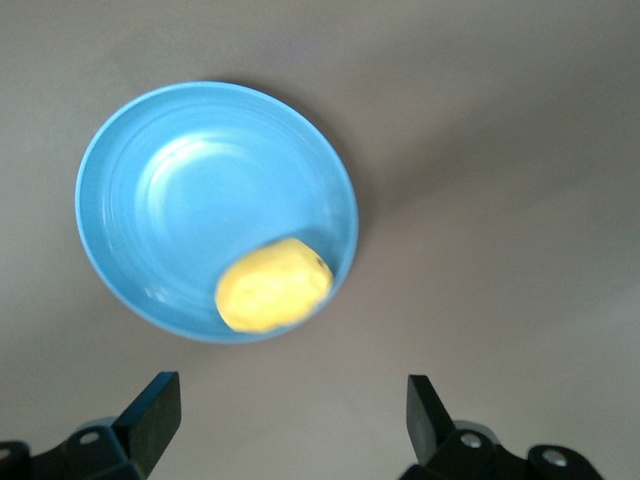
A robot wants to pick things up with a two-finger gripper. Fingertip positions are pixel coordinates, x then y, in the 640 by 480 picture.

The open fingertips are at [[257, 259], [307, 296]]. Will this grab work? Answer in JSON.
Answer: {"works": false, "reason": "too_narrow"}

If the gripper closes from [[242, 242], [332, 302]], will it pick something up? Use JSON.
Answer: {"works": true}

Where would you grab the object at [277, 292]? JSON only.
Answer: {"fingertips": [[231, 243], [314, 314]]}

